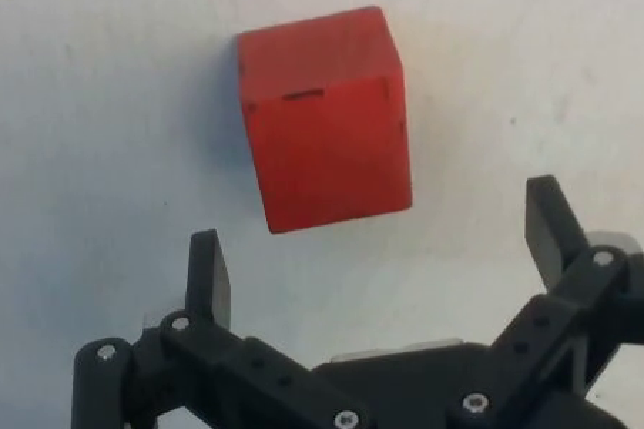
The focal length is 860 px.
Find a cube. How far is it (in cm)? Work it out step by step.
Pixel: (319, 79)
Opposite edges: (309, 20), (346, 219)
Size in pixels = √((346 - 309)² + (219 - 20)²) = 202 px
Actual size ≈ 6.7 cm
Distance from the camera = focal length × actual size / size in pixels = 860 × 6.7 / 202 = 28.5 cm
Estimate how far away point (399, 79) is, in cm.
25.6
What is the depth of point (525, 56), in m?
0.31
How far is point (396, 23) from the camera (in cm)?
29.6
